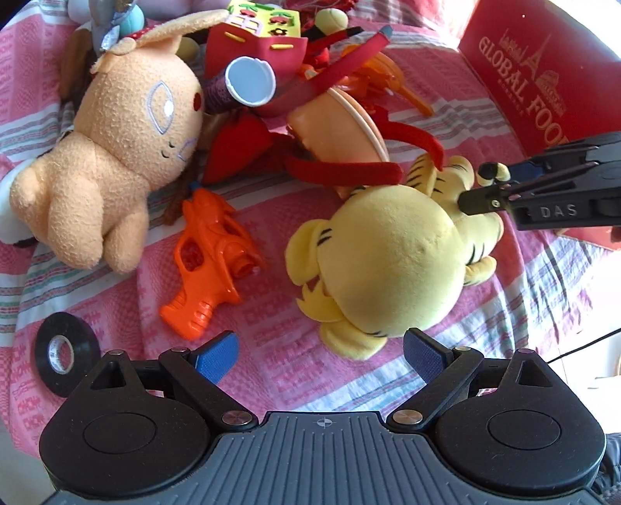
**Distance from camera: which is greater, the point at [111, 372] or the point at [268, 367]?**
The point at [268, 367] is the farther one.

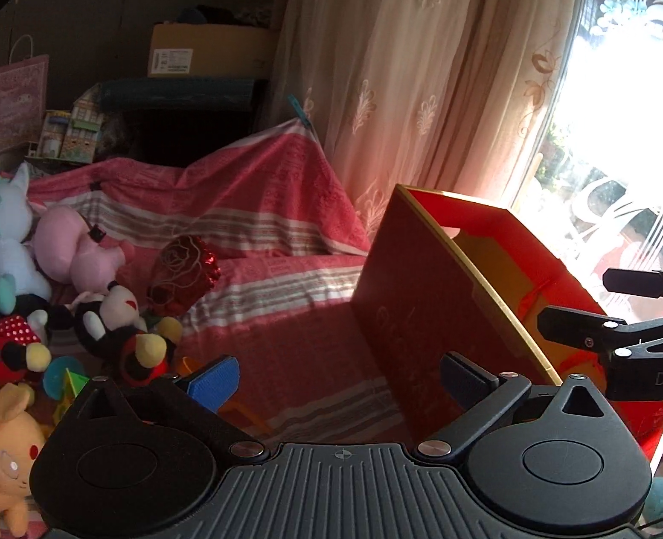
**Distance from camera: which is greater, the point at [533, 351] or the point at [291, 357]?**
The point at [291, 357] is the farther one.

